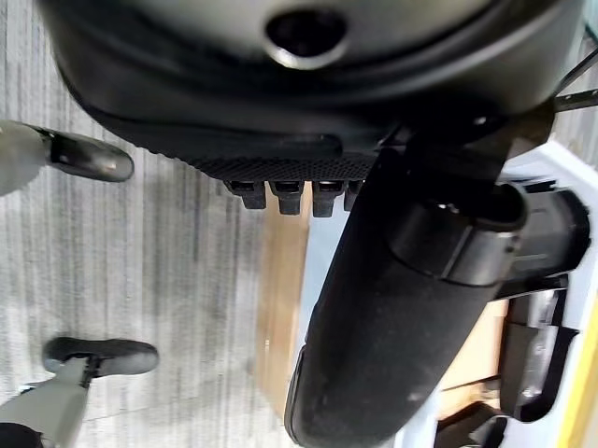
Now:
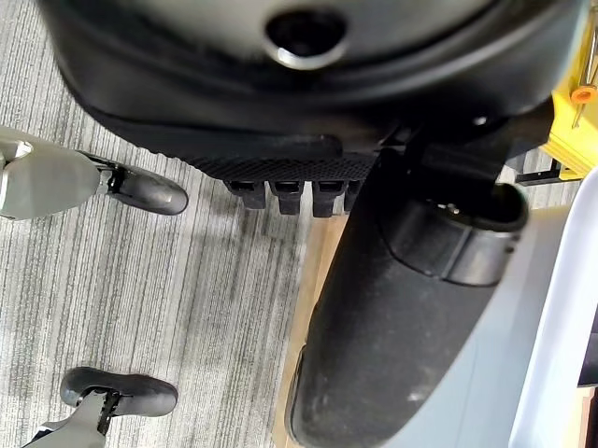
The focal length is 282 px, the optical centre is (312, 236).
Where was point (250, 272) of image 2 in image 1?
[211, 233]
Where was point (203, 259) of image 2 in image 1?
[161, 225]
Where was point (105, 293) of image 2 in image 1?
[65, 266]
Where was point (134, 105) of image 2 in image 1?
on the gripper
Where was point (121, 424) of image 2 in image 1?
[107, 383]
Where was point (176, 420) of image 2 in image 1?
[159, 375]
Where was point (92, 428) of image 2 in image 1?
[75, 388]
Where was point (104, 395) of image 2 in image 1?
[84, 359]
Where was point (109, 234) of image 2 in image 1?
[58, 207]
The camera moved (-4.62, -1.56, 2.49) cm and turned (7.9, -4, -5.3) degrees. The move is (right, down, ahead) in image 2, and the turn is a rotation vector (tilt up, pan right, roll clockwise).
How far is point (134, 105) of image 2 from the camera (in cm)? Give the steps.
Same point in image 1: it moves with the camera, so can't triangulate
Depth by eye ~ 5.4 cm
